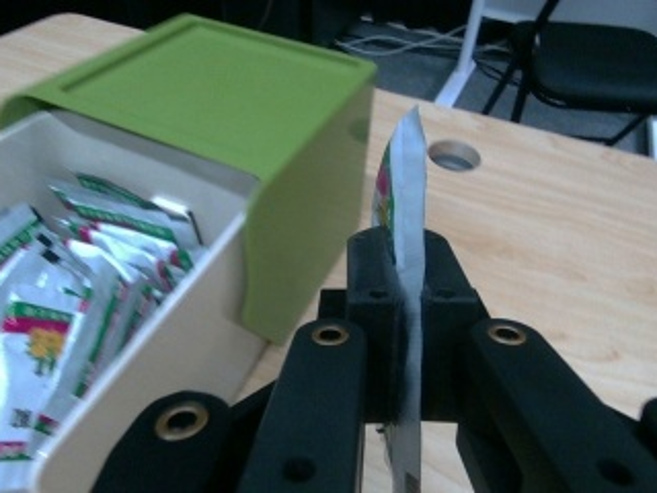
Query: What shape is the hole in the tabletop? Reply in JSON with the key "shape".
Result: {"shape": "round"}
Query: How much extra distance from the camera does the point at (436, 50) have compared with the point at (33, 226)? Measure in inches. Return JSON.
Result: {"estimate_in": 69.1}
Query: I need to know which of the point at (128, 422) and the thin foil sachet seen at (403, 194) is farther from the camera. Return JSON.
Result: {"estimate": "point at (128, 422)"}
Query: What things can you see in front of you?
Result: I can see a green and white bin, several printed packets, a wooden table, a black chair and my black gripper.
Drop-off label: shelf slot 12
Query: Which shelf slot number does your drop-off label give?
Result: The label gives shelf slot 12.
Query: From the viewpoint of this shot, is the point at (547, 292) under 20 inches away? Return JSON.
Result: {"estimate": true}
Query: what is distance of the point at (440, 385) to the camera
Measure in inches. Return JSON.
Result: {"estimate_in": 3.1}
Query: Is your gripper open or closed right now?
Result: My gripper is closed on a thin packet.
